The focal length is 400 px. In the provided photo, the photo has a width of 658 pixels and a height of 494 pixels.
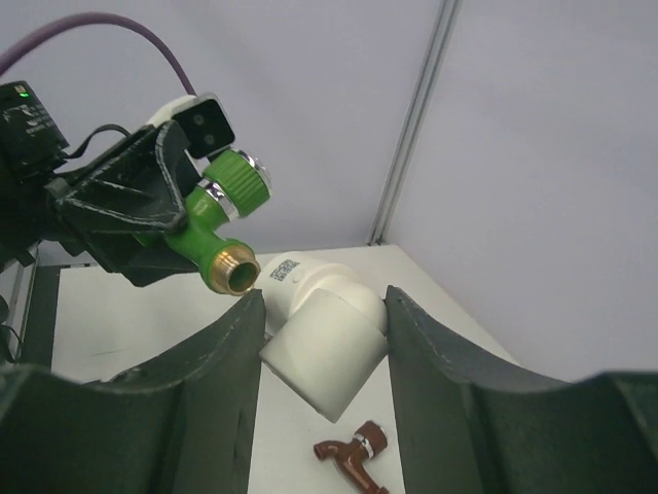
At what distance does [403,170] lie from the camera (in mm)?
926

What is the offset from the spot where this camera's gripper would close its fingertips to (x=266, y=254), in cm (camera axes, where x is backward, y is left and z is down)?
(-69.4, 13.1, -1.2)

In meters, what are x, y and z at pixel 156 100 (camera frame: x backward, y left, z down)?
(-0.647, 0.281, -0.246)

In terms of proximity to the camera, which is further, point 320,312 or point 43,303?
point 43,303

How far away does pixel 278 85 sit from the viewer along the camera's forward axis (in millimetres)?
718

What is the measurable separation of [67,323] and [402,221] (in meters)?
0.694

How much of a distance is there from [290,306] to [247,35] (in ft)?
2.118

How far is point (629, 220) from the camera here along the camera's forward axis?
1.750ft

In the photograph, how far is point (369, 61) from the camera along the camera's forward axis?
767mm

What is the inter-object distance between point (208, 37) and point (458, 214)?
548mm

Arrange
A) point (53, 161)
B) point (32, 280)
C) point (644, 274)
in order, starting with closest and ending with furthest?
point (53, 161) < point (644, 274) < point (32, 280)

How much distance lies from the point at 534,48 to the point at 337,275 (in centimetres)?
66.6

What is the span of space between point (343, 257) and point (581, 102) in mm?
506

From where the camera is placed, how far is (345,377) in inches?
4.83

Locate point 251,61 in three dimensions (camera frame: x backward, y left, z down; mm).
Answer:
(-676, 133, -323)

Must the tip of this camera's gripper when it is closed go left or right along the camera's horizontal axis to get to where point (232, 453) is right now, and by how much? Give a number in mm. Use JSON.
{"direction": "left", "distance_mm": 22}

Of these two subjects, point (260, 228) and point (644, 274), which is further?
point (260, 228)

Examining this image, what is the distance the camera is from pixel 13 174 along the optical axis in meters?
0.295

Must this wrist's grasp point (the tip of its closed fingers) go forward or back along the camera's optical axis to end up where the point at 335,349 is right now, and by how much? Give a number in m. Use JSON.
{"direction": "back", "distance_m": 0.027}

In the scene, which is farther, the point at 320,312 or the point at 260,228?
the point at 260,228

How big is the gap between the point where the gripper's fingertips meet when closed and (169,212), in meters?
0.108

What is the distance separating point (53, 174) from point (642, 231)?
25.92 inches

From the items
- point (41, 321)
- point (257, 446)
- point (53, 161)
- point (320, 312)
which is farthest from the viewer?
point (41, 321)

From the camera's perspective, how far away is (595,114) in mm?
559

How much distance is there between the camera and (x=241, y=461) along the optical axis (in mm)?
103

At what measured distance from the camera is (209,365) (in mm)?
81

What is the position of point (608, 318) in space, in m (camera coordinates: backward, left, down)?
(-0.567, -0.397, 0.095)
